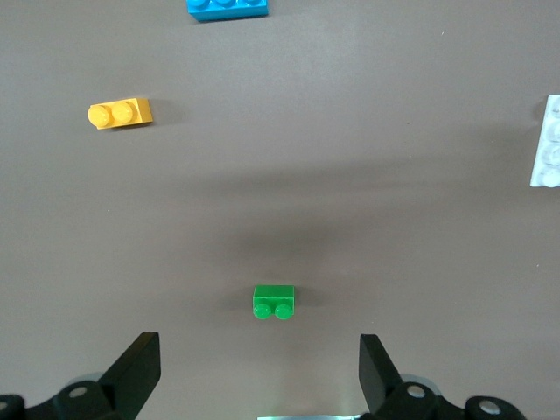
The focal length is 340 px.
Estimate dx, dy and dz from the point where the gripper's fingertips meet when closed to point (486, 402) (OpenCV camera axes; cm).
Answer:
(7.0, -0.7, -6.6)

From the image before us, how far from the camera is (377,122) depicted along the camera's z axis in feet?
1.52

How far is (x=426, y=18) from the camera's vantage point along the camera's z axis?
42.1 centimetres

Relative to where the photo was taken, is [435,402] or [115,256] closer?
[435,402]

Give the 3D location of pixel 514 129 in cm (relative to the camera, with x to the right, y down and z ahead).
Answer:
(32.0, -11.7, 46.3)

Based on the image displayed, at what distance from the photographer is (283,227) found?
1.688ft

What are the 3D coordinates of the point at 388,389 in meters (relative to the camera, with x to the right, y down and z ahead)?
(0.036, 0.060, 0.115)

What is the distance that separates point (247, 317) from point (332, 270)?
164mm

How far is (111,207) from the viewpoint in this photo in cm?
51.0

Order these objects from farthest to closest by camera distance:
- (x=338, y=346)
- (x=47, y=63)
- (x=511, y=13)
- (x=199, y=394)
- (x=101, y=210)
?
(x=199, y=394) → (x=338, y=346) → (x=101, y=210) → (x=47, y=63) → (x=511, y=13)

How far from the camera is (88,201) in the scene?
0.51m

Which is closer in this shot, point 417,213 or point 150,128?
point 150,128

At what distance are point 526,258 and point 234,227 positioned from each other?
1.501 ft

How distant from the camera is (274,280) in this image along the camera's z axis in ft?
1.78

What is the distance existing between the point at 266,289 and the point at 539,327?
1.533 feet

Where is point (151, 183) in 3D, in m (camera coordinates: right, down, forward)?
(-0.192, -0.045, 0.496)

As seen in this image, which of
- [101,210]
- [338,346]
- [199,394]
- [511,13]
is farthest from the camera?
[199,394]

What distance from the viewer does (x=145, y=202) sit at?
1.660 ft

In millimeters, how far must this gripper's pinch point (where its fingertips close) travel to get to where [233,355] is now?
478

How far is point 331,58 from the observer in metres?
0.44

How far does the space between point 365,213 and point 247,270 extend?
0.20 meters

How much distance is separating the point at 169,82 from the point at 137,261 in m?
0.28

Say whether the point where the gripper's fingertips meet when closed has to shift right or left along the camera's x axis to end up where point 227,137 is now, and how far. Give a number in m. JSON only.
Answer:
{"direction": "left", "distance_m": 0.066}

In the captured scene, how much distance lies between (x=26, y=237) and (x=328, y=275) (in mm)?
479

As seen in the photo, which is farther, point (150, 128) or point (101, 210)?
point (101, 210)

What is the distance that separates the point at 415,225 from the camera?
20.12 inches

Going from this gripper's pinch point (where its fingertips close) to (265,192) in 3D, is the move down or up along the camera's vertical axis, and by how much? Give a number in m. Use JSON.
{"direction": "up", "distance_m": 0.094}
